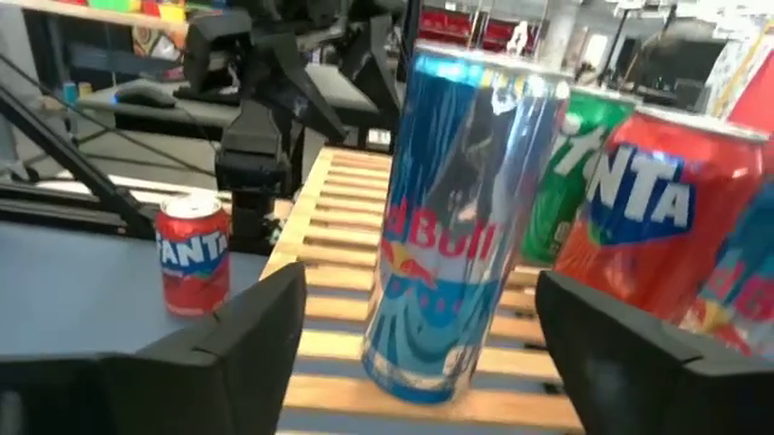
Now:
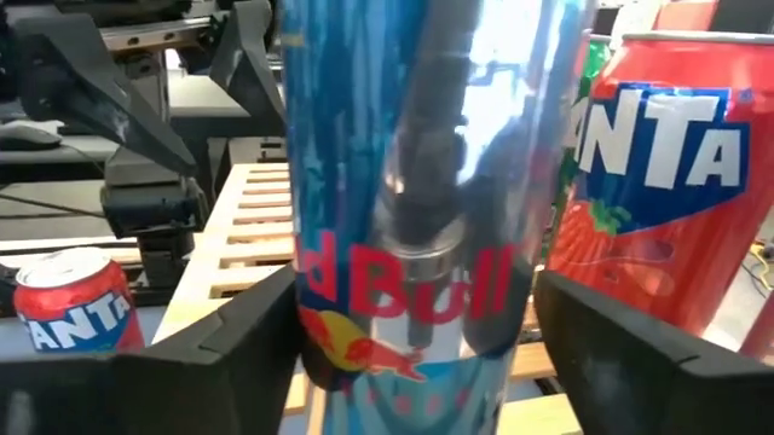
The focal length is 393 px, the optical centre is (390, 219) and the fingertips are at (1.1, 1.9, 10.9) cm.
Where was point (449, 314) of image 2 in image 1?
[457, 253]
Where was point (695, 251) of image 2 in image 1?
[658, 269]
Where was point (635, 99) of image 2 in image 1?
[626, 156]
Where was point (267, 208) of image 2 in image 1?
[342, 187]
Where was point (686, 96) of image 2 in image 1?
[658, 160]
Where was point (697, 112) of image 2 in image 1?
[662, 173]
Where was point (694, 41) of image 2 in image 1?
[674, 125]
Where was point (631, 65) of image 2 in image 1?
[633, 132]
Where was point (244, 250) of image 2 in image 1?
[325, 215]
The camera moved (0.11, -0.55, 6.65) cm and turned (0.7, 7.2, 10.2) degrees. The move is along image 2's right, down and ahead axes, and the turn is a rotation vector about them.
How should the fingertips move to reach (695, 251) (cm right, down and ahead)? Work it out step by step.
In image 1: (658, 269)
Lens distortion: small
Without the rotation = (658, 269) rotated by (-0.7, -7.2, -10.2) degrees = (596, 229)
Shift in x = 596 - 695 = -99 px
Pixels from centre = 596 - 390 = 206 px
Depth = (focal length * move right - pixels from centre * move ahead) / shift = (393 * 0.11 - 206 * 6.65) / (-99) = (43.23 - 1369.9) / (-99) = -1326.67 / (-99) = 13.4 cm
Right of the camera: about 10.6 cm
Down from the camera: about 1.1 cm
From the fingertips = (right, down, depth) - fingertips = (10.6, 1.1, 13.4) - (1.1, 1.9, 10.9) = (9.5, -0.8, 2.5) cm
Would the fingertips close on that exact spot? no
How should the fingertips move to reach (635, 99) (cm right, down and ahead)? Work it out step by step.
In image 1: (626, 156)
Lens distortion: small
Without the rotation = (626, 156) rotated by (-0.7, -7.2, -10.2) degrees = (550, 131)
Shift in x = 550 - 635 = -85 px
Pixels from centre = 550 - 390 = 160 px
Depth = (focal length * move right - pixels from centre * move ahead) / shift = (393 * 0.11 - 160 * 6.65) / (-85) = (43.23 - 1064) / (-85) = -1020.77 / (-85) = 12.0 cm
Right of the camera = (x - centre x) * depth / focal length = (635 - 390) * 12.0 / 393 = 7.5 cm
Down from the camera = (y - centre y) * depth / focal length = (99 - 219) * 12.0 / 393 = -3.7 cm
From the fingertips = (right, down, depth) - fingertips = (7.5, -3.7, 12.0) - (1.1, 1.9, 10.9) = (6.4, -5.6, 1.1) cm
Would the fingertips close on that exact spot? no
